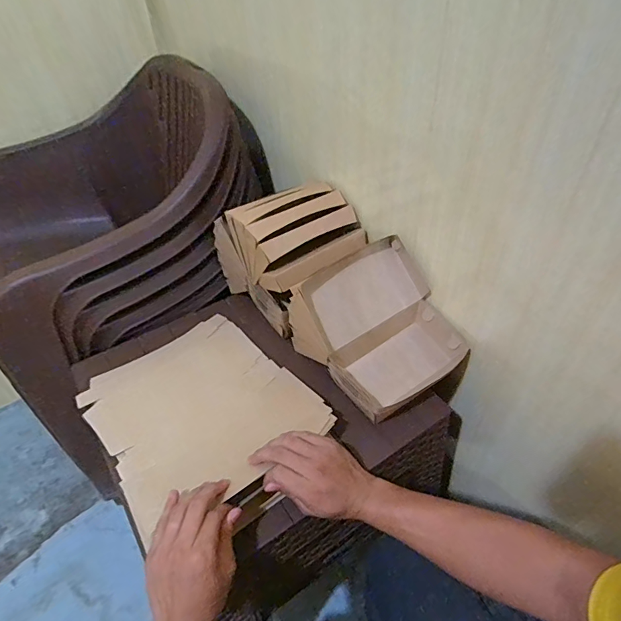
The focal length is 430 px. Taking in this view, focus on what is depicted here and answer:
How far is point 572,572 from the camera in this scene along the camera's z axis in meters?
0.350

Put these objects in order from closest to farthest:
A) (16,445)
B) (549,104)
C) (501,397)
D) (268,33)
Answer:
(549,104) < (501,397) < (268,33) < (16,445)

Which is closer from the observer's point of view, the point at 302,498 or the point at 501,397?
the point at 302,498

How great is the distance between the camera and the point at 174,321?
2.755ft

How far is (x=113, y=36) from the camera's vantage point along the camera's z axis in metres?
1.136

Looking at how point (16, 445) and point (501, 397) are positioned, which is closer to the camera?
point (501, 397)

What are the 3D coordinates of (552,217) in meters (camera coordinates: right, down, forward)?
(0.254, -0.096, 0.429)

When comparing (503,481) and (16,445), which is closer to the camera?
(503,481)

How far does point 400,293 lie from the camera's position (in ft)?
2.157

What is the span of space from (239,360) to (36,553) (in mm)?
886

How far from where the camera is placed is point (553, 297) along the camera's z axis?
46.0cm

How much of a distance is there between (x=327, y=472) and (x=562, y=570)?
25.9cm

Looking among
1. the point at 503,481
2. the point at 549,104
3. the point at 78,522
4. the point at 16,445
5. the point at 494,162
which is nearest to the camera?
the point at 549,104

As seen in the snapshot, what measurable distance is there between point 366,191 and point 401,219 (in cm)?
8.2

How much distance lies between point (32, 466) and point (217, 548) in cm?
111.7

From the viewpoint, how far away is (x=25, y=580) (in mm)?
1070

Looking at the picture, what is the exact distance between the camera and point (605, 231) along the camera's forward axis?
1.283 feet

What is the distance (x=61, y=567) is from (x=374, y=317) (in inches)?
40.87

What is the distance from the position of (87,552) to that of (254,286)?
86.8 cm

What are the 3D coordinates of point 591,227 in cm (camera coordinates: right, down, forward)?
(27.7, -8.1, 40.0)

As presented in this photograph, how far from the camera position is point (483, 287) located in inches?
21.77

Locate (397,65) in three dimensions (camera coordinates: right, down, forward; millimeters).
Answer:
(110, -296, 538)

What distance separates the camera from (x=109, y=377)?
702 mm
